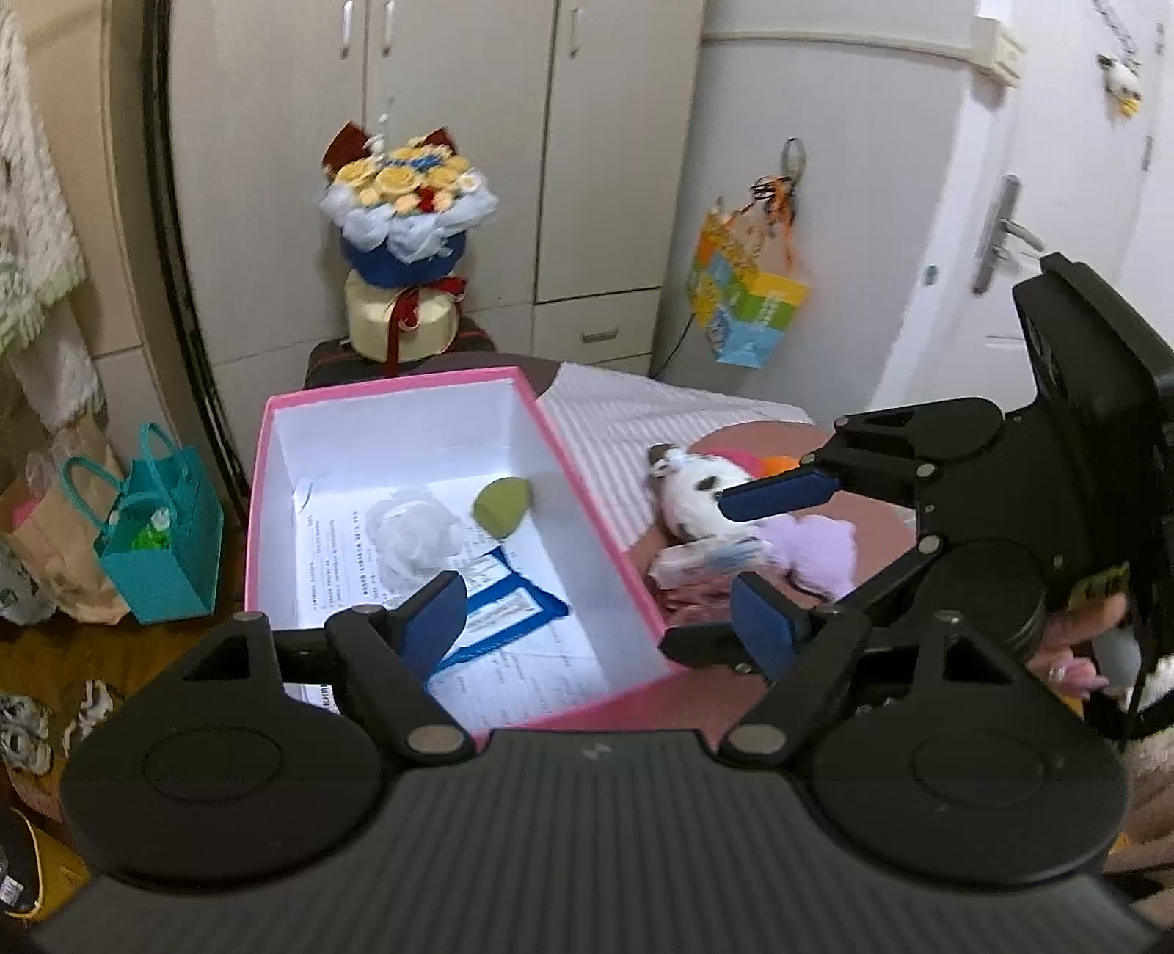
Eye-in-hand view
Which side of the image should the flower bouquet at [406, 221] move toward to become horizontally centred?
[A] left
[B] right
B
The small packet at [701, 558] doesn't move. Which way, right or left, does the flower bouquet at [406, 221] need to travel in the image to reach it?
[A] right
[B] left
A
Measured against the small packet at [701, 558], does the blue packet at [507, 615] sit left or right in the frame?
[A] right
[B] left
B
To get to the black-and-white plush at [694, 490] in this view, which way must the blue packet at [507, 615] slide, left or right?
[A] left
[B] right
B
